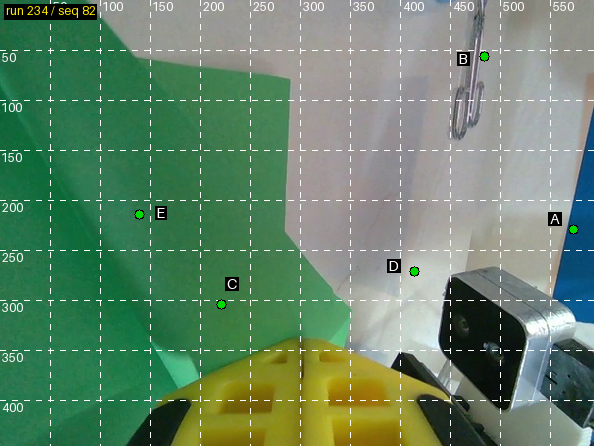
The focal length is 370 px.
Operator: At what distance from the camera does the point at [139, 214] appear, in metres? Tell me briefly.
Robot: Somewhere near 0.067 m.
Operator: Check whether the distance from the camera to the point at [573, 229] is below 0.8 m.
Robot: yes
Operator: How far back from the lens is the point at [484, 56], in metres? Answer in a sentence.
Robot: It's roughly 0.405 m from the lens.
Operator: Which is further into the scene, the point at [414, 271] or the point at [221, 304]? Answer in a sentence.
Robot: The point at [414, 271] sits farther back.
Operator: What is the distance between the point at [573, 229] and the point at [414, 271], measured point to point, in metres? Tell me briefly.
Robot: Roughly 0.429 m in a straight line.
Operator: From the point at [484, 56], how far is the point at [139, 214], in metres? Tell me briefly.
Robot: Around 0.453 m, point to point.
